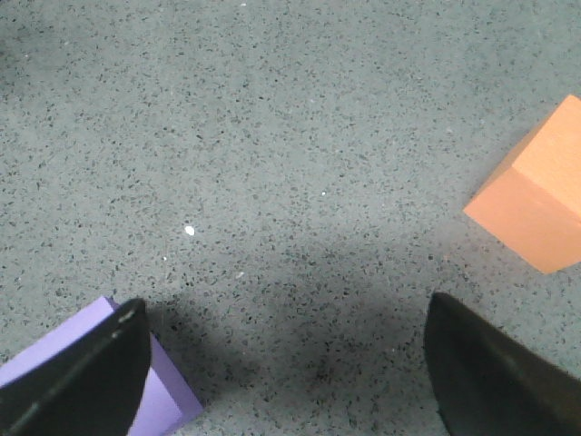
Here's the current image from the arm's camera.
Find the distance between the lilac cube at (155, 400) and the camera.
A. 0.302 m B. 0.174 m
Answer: B.
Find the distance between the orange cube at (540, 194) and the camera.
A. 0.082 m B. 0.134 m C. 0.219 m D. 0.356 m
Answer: C.
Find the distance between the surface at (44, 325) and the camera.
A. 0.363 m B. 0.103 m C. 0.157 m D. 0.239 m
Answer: D.
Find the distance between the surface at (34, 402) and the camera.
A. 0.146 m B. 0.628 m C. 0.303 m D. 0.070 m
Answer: D.
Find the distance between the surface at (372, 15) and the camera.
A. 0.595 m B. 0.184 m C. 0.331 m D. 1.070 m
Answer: C.
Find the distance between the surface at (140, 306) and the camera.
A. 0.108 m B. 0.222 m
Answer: A.
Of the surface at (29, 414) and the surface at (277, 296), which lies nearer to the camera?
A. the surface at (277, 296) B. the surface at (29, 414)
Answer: B.
